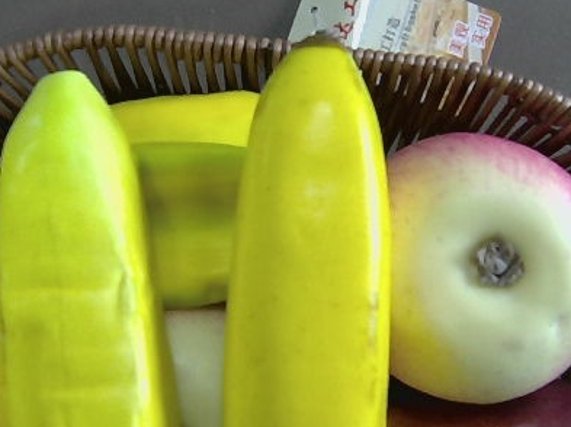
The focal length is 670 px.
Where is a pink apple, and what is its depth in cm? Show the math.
Pixel: (504, 270)
Opposite edges: (500, 138), (504, 399)
Size in pixels = √((504 − 500)² + (399 − 138)²) = 261 px
Physical size ≈ 7.4 cm
Depth = focal length × physical size / size in pixels = 670 × 7.4 / 261 = 19.0 cm
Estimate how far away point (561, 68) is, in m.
0.25
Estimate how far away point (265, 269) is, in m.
0.15
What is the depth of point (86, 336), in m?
0.15
